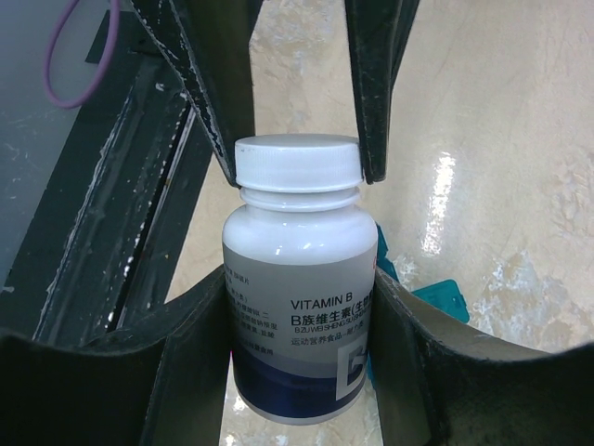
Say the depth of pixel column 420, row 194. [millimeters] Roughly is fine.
Depth: 294mm.

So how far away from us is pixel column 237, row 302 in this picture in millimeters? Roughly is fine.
Roughly 113mm.

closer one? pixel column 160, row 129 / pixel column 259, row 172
I'd say pixel column 259, row 172.

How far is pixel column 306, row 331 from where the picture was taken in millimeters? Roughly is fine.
Its depth is about 106mm.

